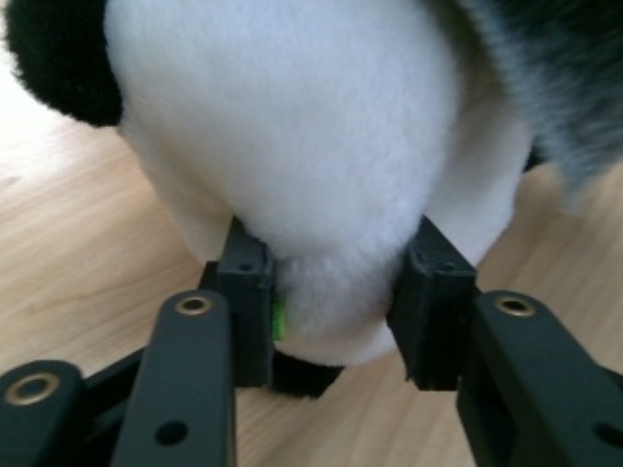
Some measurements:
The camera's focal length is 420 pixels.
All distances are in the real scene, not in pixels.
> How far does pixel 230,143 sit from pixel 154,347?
roughly 5 centimetres
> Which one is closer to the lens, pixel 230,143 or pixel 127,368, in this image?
pixel 127,368
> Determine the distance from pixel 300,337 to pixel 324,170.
roughly 4 centimetres
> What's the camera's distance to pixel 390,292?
roughly 9 centimetres
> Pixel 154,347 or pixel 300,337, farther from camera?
pixel 300,337
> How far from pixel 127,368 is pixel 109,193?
roughly 12 centimetres
